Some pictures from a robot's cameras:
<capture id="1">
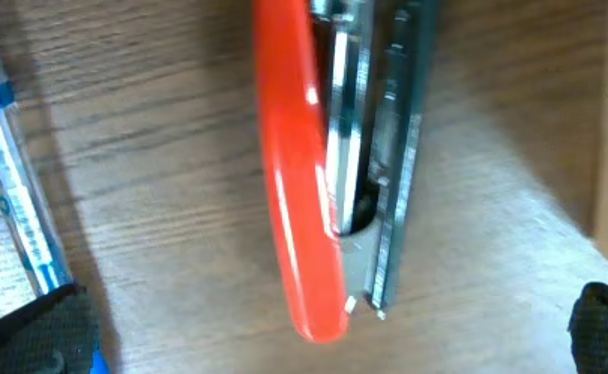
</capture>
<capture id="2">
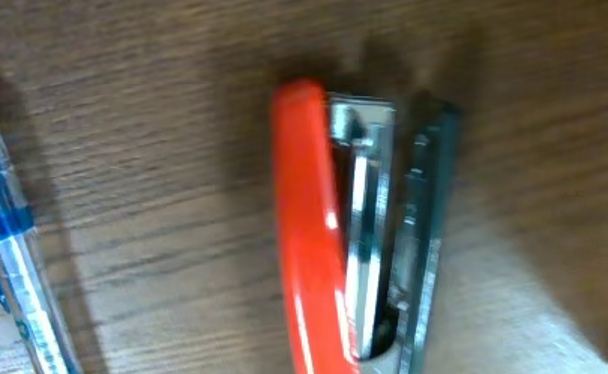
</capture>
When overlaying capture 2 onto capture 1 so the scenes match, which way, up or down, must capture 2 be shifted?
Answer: up
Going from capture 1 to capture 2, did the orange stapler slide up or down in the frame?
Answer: down
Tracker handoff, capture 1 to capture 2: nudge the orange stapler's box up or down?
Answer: down
